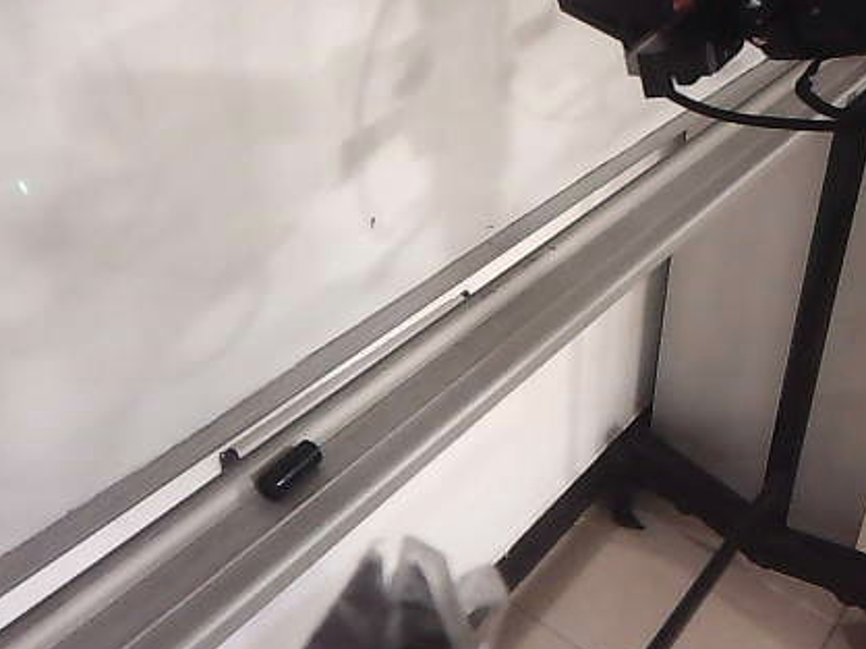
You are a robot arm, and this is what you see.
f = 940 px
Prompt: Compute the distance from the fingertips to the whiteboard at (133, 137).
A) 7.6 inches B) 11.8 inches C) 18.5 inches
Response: B

